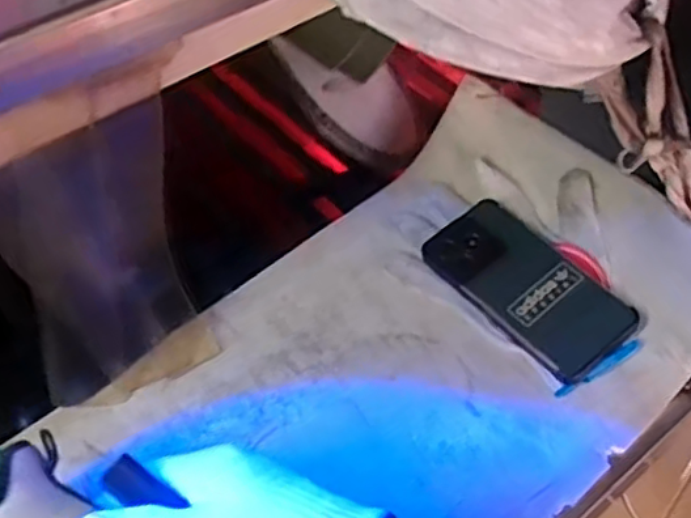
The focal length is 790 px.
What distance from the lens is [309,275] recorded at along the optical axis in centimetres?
62.9

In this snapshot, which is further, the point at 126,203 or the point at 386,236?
the point at 386,236

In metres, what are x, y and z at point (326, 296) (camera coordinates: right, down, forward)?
(-0.013, 0.029, 0.618)

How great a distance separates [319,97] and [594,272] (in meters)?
0.307

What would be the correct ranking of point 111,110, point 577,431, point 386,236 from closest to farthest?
1. point 111,110
2. point 577,431
3. point 386,236

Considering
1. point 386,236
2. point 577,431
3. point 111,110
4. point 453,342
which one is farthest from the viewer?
point 386,236

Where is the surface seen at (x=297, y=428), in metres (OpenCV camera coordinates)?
(-0.033, 0.119, 0.557)

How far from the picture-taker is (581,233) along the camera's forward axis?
60.2 centimetres

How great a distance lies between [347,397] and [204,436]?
10.0cm

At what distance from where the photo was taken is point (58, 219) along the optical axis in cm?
49.0

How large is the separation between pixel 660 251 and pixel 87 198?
0.375m

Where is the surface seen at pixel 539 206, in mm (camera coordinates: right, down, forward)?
(157, -43, 630)

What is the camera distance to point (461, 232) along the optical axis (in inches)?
24.44

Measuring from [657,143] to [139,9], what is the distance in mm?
294

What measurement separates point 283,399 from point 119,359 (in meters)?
0.112

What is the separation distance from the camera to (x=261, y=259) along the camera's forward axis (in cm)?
70.3

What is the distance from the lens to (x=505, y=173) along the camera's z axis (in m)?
0.653

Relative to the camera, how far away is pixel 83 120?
1.538 ft

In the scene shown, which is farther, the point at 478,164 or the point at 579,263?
the point at 478,164

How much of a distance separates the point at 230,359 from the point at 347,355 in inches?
3.33

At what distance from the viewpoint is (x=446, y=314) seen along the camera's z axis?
0.592 meters

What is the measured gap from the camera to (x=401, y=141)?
75.2 centimetres

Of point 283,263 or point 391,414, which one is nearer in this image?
point 391,414
